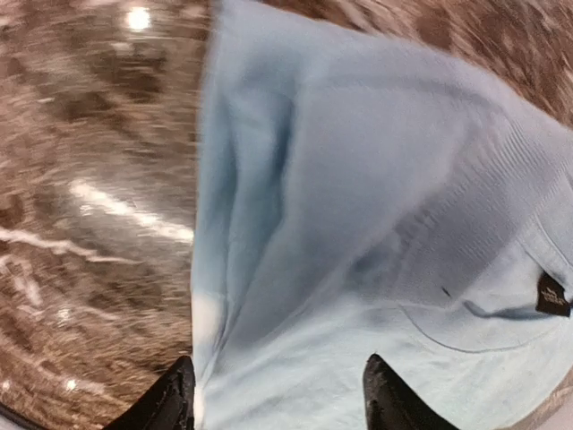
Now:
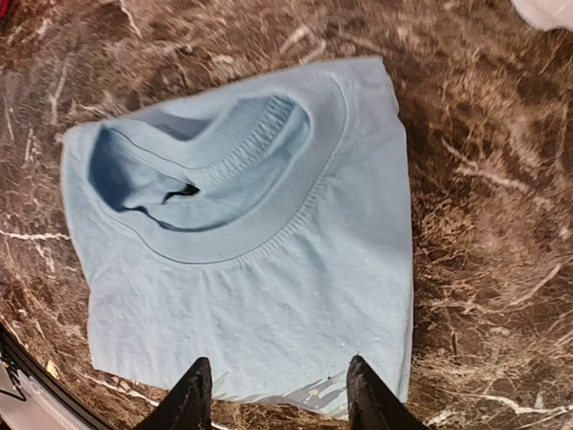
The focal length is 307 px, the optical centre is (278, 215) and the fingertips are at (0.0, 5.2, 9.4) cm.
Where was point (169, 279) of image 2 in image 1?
[438, 369]
